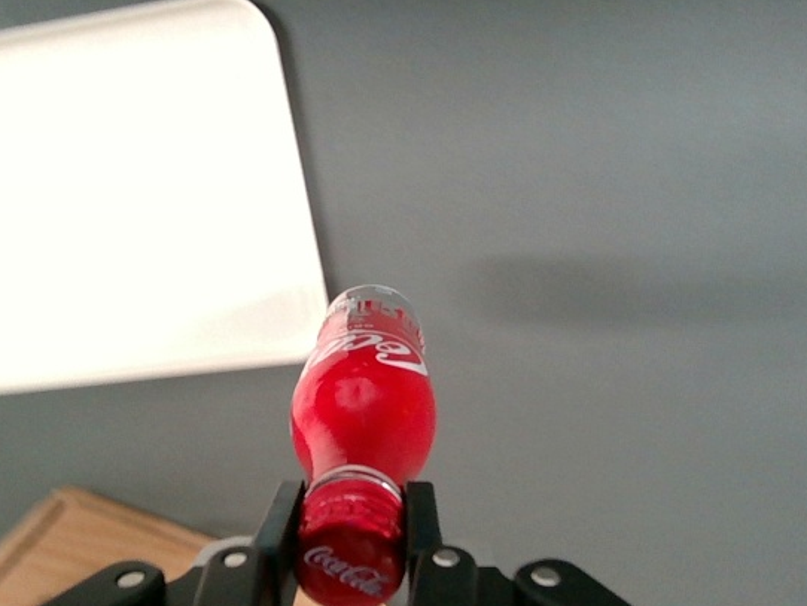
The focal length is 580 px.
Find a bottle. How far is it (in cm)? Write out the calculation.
Pixel: (362, 405)
Edge pixels: (295, 448), (429, 448)
Apparent size = 429 - 295 = 134 px
Real size ≈ 3.9 cm
Distance from the camera = focal length * real size / apparent size = 580 * 3.9 / 134 = 16.9 cm
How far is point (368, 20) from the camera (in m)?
0.375
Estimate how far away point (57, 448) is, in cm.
51.5
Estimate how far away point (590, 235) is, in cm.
41.8
